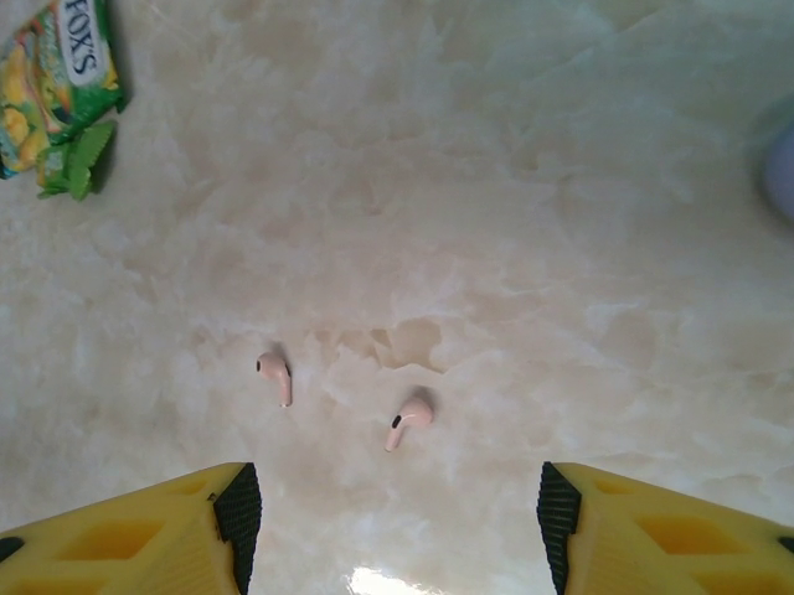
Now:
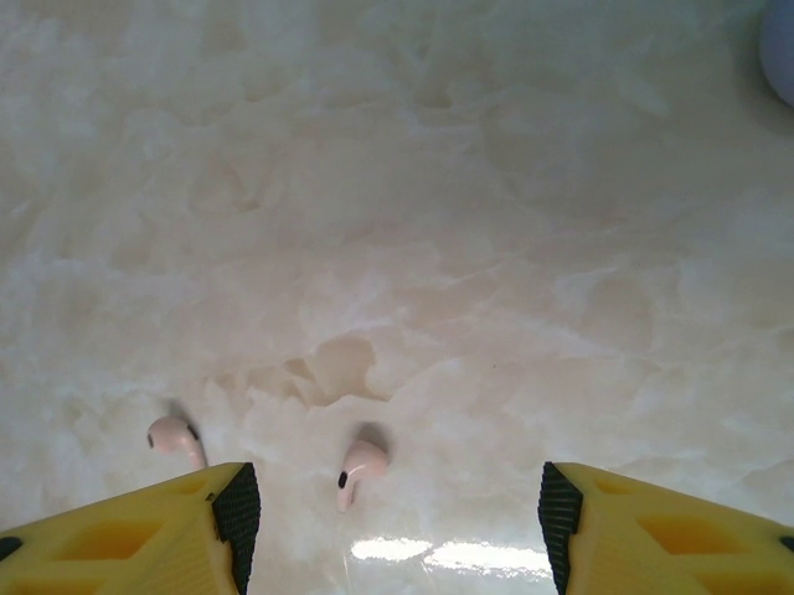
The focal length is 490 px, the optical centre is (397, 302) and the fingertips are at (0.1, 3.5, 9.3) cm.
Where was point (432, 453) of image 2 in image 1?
[468, 419]
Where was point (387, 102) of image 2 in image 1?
[491, 158]
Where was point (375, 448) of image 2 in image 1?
[425, 405]
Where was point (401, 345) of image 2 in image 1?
[462, 333]
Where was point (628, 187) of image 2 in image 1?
[654, 249]
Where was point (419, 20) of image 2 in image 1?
[527, 107]
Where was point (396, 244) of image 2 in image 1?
[475, 259]
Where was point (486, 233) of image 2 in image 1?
[544, 263]
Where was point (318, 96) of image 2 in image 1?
[442, 144]
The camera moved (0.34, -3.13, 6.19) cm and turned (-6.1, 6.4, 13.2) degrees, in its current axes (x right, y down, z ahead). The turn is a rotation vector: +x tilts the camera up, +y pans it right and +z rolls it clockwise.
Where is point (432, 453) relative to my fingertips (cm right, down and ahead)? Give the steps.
In image 1: (468, 419)
Lens distortion: small
With the camera's turn undone = (468, 419) rotated by (6.1, -6.4, -13.2) degrees = (431, 352)
Shift in y = 352 − 453 = -101 px
Pixels from centre = 352 − 302 = 50 px
Depth = (focal length × move down − pixels from centre × move ahead) ÷ shift = (490 × (-3.13) − 50 × 6.19) ÷ (-101) = (-1533.7 − 309.5) ÷ (-101) = -1843.2 ÷ (-101) = 18.2 cm
Right of the camera = (x − centre x) × depth ÷ focal length = (432 − 397) × 18.2 ÷ 490 = 1.3 cm
Down from the camera = (y − centre y) × depth ÷ focal length = (453 − 302) × 18.2 ÷ 490 = 5.6 cm
From the fingertips = (right, down, depth) − fingertips = (1.3, 5.6, 18.2) − (0.1, 3.5, 9.3) = (1.2, 2.1, 8.9) cm
If I closed now, would that point be between the fingertips? no
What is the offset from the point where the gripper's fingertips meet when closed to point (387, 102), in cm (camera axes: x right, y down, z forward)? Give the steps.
In image 1: (491, 158)
Lens distortion: small
With the camera's turn undone = (491, 158) rotated by (6.1, -6.4, -13.2) degrees = (396, 90)
Shift in y = 90 − 102 = -12 px
Pixels from centre = 90 − 302 = -212 px
Depth = (focal length × move down − pixels from centre × move ahead) ÷ shift = (490 × (-3.13) − (-212) × 6.19) ÷ (-12) = (-1533.7 − (-1312.28)) ÷ (-12) = -221.42 ÷ (-12) = 18.5 cm
Right of the camera = (x − centre x) × depth ÷ focal length = (387 − 397) × 18.5 ÷ 490 = -0.4 cm
Down from the camera = (y − centre y) × depth ÷ focal length = (102 − 302) × 18.5 ÷ 490 = -7.6 cm
From the fingertips = (right, down, depth) − fingertips = (-0.4, -7.6, 18.5) − (0.1, 3.5, 9.3) = (-0.5, -11.1, 9.2) cm
If I closed now, would that point be between the fingertips? no
